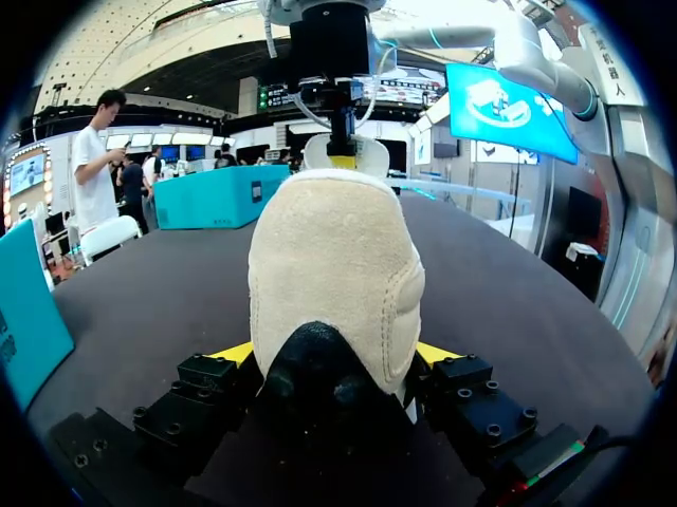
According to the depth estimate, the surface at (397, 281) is 69 mm from the camera.
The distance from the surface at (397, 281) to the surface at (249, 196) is 509 mm.
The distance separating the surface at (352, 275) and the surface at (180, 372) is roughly 75 mm.
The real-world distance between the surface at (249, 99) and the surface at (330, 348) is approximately 8255 mm.
